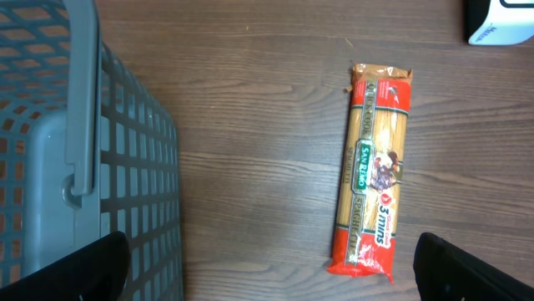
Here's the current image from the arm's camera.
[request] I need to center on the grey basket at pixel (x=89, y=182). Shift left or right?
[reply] left
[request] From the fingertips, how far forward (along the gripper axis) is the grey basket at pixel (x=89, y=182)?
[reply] around 69 millimetres
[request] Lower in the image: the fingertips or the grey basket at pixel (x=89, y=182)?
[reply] the fingertips
